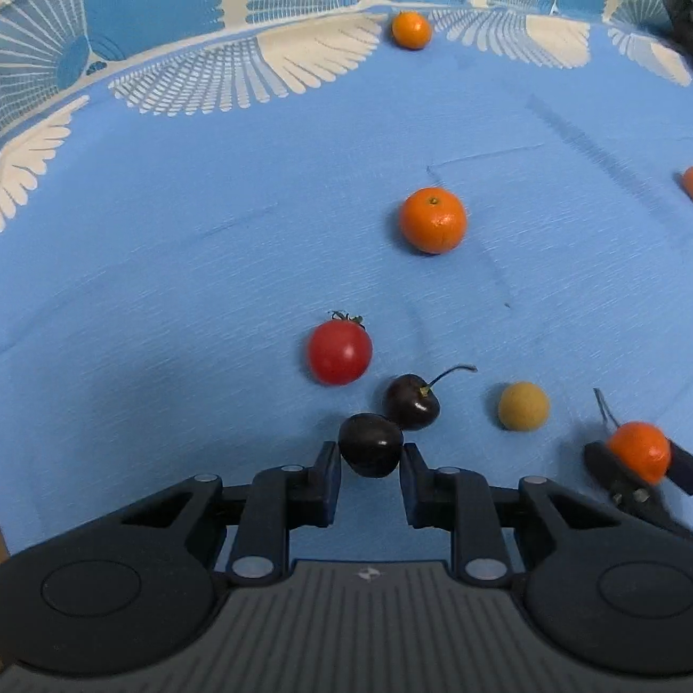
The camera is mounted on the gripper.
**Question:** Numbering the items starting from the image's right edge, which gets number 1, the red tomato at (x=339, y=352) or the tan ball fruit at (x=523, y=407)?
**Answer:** The tan ball fruit

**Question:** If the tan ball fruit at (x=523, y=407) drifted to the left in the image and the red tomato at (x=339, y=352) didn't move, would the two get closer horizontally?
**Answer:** Yes

